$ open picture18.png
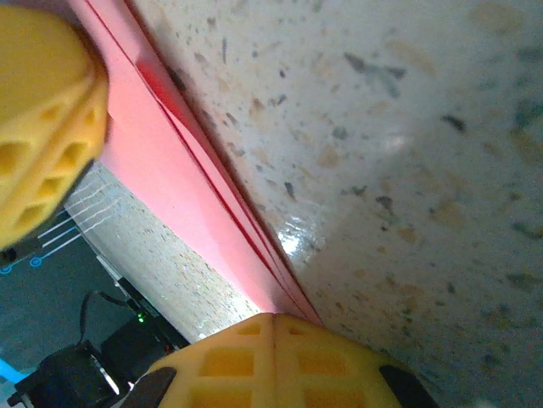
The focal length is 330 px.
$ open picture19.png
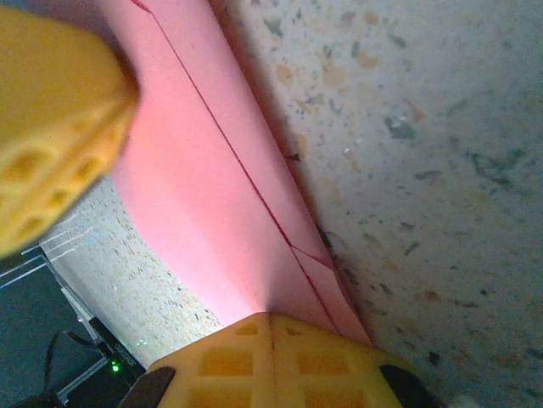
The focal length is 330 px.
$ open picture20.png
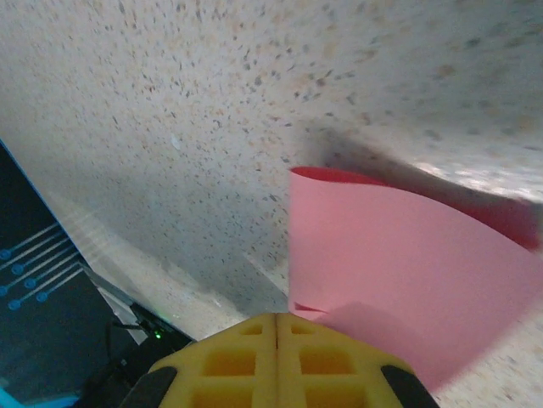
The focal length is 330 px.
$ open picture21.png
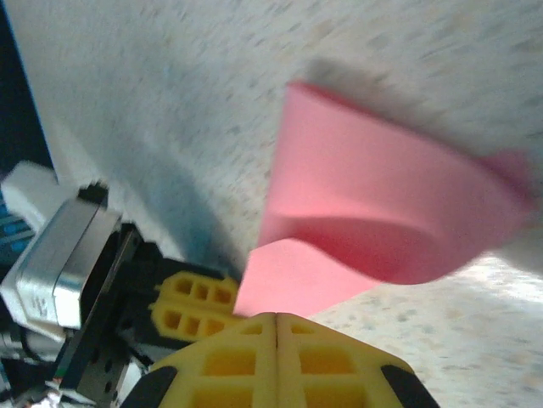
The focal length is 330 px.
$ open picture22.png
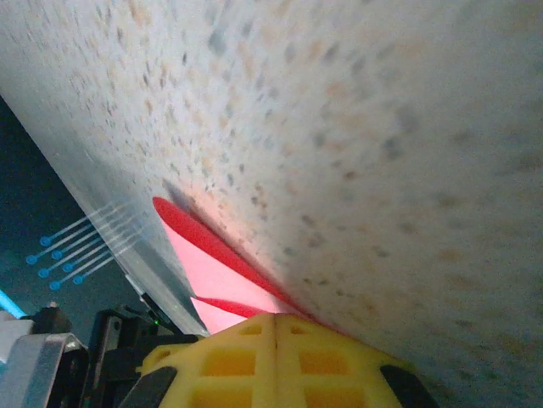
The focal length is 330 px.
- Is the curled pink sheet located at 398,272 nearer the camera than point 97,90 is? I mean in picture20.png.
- yes
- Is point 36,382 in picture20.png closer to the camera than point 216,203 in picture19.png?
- no
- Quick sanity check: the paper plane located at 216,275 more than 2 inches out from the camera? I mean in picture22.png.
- yes
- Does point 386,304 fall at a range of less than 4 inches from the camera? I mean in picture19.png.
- yes
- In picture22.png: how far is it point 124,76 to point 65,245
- around 29 inches
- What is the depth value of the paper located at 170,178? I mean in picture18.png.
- around 3 inches
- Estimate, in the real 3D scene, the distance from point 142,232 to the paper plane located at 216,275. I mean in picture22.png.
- around 5 inches
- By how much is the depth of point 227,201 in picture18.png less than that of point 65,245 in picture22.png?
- 25 inches
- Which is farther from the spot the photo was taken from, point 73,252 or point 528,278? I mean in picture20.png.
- point 73,252
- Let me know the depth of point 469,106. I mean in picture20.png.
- around 4 inches
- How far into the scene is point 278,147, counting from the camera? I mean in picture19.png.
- around 2 inches
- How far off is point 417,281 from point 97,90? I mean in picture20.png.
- around 9 inches
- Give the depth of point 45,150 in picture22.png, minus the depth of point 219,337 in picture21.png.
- 16 inches
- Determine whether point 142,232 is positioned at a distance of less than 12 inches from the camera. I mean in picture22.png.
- yes
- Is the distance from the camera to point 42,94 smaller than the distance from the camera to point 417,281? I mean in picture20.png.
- no
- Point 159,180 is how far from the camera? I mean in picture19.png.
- around 4 inches
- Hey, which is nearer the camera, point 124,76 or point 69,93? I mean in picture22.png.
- point 124,76
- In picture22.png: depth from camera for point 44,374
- around 6 inches
